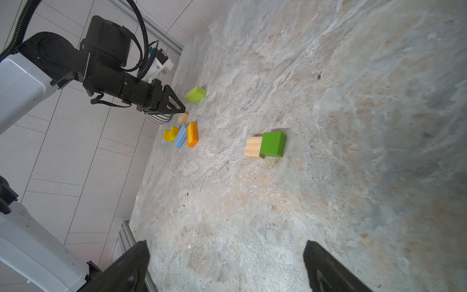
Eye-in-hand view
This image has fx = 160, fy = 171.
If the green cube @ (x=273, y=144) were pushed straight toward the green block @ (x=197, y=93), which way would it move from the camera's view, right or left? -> left
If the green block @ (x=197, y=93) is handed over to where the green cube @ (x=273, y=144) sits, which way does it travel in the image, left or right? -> right
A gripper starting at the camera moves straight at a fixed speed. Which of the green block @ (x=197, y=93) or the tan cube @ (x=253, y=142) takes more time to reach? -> the green block
